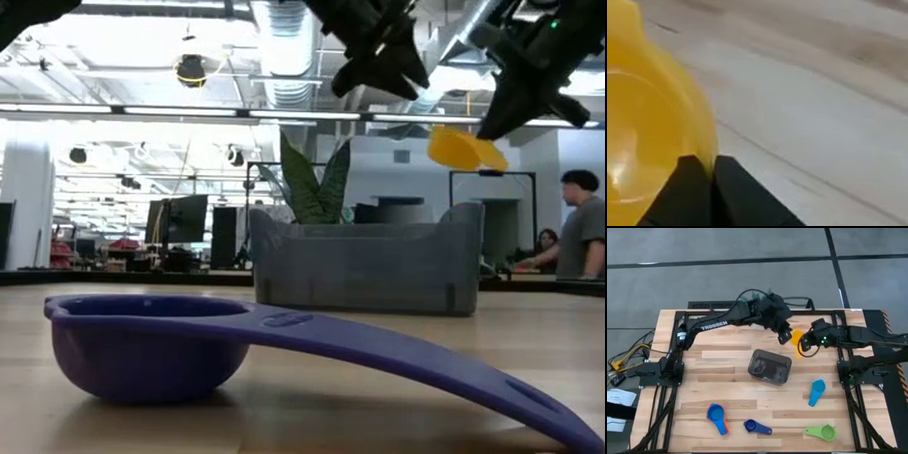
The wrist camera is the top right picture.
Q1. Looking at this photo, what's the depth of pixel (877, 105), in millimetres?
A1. Pixel (877, 105) sits about 319 millimeters away.

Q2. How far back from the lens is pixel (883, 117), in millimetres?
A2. Somewhere near 316 millimeters.

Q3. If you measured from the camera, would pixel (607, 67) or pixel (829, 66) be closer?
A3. Going with pixel (607, 67).

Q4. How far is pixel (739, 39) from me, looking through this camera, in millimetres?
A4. Close to 342 millimeters.

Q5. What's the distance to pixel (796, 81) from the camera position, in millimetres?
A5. 328 millimeters.

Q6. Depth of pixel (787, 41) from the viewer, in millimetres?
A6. It's about 339 millimeters away.

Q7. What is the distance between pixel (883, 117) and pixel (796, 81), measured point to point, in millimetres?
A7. Roughly 56 millimeters in a straight line.

